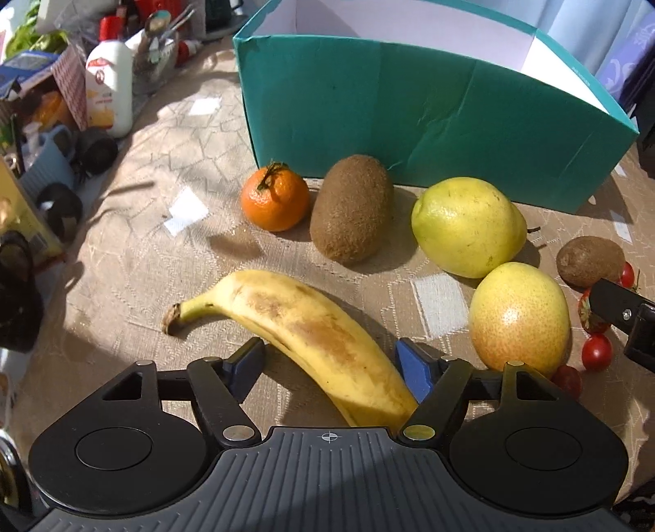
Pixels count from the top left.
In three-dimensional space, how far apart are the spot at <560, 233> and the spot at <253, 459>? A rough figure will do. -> Approx. 272 millimetres.
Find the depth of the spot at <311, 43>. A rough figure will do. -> Approx. 122 millimetres.
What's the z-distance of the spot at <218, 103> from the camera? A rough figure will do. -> Approx. 267 millimetres.
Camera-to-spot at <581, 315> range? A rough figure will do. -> Approx. 166 millimetres.
